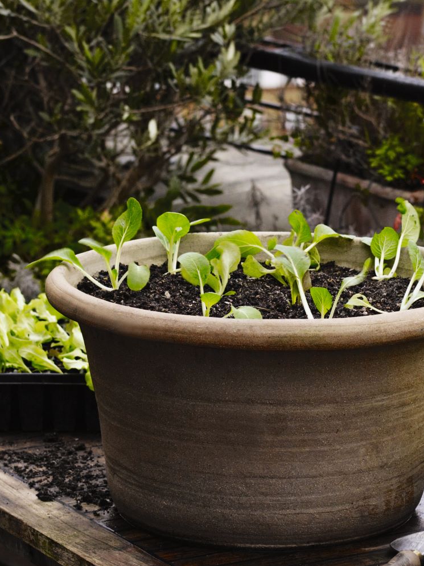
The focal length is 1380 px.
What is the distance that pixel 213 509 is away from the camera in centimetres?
158

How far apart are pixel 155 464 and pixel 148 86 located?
201 centimetres

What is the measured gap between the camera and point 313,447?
1.54 metres

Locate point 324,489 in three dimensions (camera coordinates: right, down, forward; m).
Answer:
(0.13, 0.23, 1.56)

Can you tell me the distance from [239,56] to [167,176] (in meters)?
0.48

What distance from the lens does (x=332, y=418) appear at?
5.03 feet

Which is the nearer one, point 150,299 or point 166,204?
point 150,299

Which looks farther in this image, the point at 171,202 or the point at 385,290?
the point at 171,202

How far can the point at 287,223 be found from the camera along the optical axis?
398 cm

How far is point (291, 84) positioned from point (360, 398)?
7.65ft

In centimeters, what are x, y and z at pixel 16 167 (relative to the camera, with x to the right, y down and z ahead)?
(-55, -33, 392)

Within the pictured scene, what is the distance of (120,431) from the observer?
1.64m

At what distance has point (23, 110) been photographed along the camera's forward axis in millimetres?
3795

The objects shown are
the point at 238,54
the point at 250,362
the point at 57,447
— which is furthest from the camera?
the point at 238,54

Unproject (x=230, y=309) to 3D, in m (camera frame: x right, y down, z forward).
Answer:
(0.02, 0.03, 1.62)

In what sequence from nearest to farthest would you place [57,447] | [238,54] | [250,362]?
[250,362] < [57,447] < [238,54]

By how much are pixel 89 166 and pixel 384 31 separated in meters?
0.89

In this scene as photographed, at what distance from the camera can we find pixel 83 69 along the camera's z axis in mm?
3258

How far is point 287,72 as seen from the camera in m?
3.68

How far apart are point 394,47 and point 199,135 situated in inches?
31.1

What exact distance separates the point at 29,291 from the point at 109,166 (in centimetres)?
58

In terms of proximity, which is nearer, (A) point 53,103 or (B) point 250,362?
(B) point 250,362

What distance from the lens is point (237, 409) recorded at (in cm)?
152
